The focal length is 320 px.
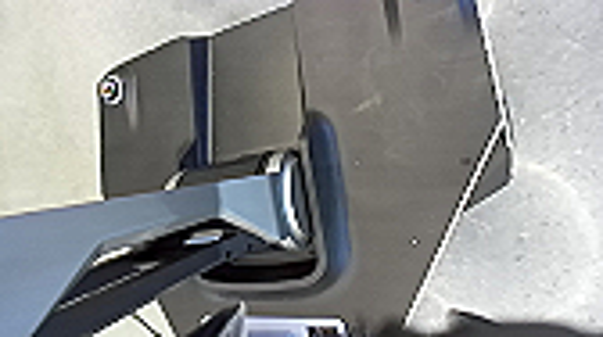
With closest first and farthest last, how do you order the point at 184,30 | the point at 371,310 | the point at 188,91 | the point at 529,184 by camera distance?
the point at 371,310 < the point at 188,91 < the point at 529,184 < the point at 184,30

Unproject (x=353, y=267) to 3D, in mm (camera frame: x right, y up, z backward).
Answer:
(64, -119, -391)

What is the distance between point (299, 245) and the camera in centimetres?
37.4

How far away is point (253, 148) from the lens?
1.674 feet

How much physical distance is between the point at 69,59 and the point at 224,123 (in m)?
0.81

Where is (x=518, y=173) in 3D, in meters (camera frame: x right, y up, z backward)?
(0.402, -0.010, -0.597)

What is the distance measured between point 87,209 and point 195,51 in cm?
43.8

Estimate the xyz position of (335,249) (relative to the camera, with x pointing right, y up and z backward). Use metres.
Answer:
(0.042, -0.097, -0.391)

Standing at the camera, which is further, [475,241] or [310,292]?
[475,241]

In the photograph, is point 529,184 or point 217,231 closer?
point 217,231

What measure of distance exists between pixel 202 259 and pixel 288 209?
0.11 m

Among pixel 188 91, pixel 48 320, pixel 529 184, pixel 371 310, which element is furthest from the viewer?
pixel 529 184

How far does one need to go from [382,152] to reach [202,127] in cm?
30.0

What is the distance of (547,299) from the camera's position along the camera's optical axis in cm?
59.3

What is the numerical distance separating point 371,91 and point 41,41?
119.2cm

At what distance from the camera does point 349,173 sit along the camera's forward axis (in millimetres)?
404

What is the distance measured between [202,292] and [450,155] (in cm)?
38.8

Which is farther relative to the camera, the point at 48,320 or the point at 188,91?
the point at 188,91

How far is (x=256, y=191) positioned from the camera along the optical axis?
32.9 cm

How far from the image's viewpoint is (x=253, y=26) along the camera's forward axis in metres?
0.55

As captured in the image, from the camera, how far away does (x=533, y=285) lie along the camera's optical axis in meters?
0.60

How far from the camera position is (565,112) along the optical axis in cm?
56.7

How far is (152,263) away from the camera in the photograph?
10.31 inches
